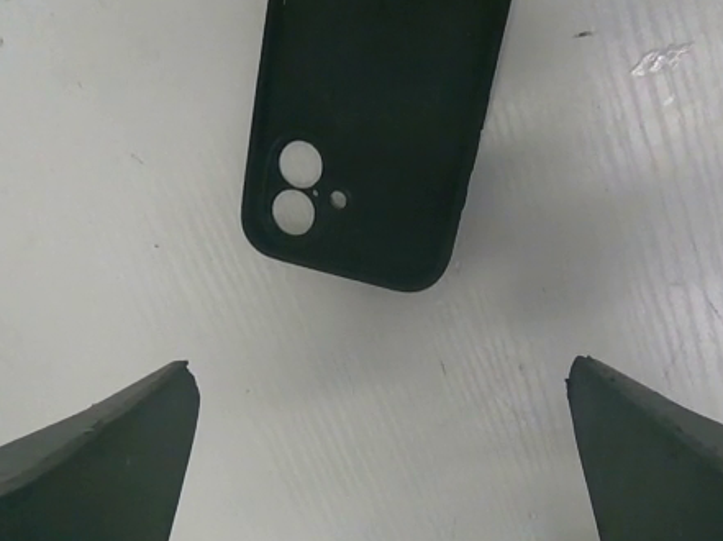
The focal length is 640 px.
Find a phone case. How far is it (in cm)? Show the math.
Location: (384, 107)
Edges: (263, 46), (489, 98)
Span in the image = √((489 - 263)² + (98 - 46)²) = 232 px
Actual span ≈ 7.9 cm
Depth = focal length × actual span / span in the image = 640 × 7.9 / 232 = 21.8 cm
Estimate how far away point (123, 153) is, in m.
0.242
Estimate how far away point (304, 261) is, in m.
0.234
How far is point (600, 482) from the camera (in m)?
0.126
